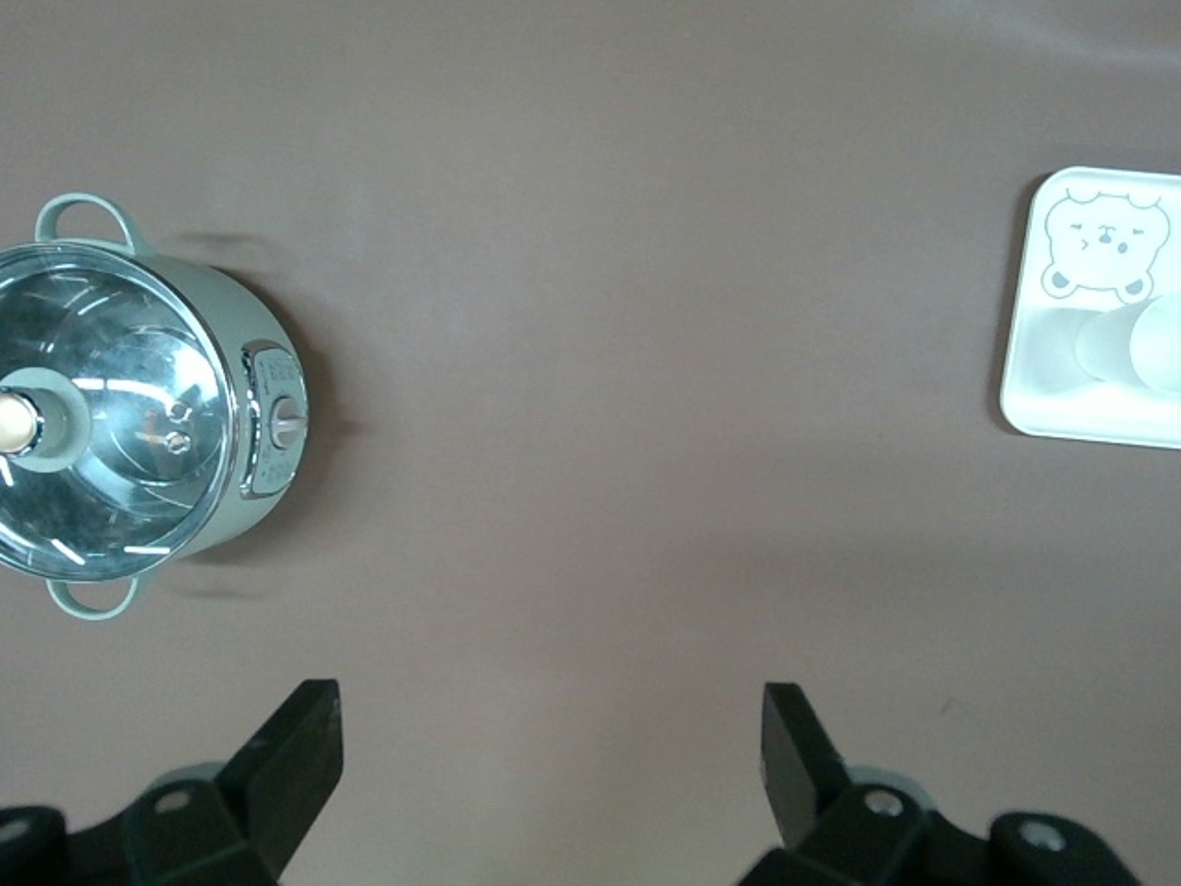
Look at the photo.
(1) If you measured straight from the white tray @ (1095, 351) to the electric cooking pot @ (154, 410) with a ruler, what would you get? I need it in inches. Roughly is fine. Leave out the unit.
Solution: 30
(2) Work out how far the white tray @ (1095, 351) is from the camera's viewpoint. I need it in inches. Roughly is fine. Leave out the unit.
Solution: 23
